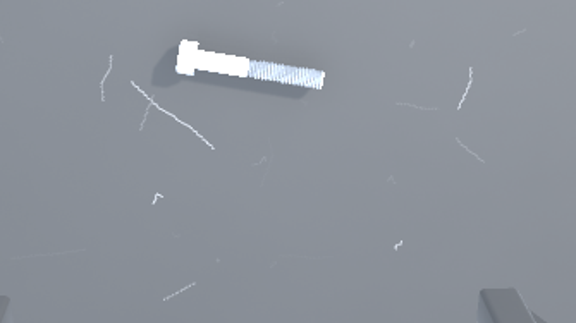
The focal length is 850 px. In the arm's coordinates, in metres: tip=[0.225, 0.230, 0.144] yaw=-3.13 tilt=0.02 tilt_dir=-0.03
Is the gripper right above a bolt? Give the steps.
Bolt: at (243, 67)
Going straight down, the gripper lands at: (244, 124)
Offset right in the image ≈ 0.000 m
Offset up in the image ≈ 0.018 m
Image right, in the arm's axes = (cos(yaw), sin(yaw)) = (cos(-3.13), sin(-3.13)) = (-1.000, -0.012)
Image up, in the arm's axes = (-sin(yaw), cos(yaw)) = (0.012, -1.000)
Move = offset right × image right + offset up × image up = 0.000 × (-1.000, -0.012) + 0.018 × (0.012, -1.000) = (0.000, -0.018) m
Target = tip + move = (0.225, 0.230) + (0.000, -0.018) = (0.225, 0.212) m
Length of the move = √(0.000² + (-0.018)²) = 0.018 m
Lined up (within 0.02 m)? 0.018 < 0.02, so yes
